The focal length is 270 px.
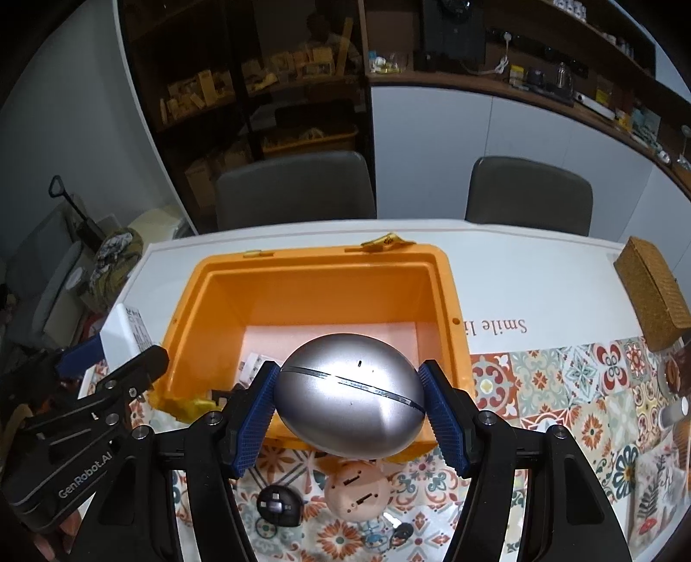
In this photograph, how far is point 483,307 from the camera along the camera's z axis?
38.7cm

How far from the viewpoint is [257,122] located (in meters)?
1.13

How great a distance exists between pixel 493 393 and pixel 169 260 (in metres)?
0.71

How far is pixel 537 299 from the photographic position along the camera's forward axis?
1.254 ft

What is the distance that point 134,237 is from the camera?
1002mm

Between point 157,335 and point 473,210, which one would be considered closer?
point 157,335

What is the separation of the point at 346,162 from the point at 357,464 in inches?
21.29

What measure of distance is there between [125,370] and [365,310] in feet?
0.93

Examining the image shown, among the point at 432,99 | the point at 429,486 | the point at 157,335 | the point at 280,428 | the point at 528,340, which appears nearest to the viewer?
the point at 280,428

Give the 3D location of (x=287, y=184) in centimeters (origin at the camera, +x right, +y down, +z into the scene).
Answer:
(-13.8, -25.5, 54.9)

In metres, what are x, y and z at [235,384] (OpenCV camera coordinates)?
(-0.161, 0.121, 0.337)

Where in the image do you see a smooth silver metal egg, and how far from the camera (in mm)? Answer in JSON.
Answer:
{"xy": [351, 396], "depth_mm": 92}

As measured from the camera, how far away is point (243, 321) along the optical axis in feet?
1.24

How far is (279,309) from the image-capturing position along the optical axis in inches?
13.78

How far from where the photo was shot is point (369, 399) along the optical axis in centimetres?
9.2

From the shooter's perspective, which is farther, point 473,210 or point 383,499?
point 473,210

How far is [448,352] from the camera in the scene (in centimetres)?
21.2

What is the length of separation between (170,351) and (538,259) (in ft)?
2.03
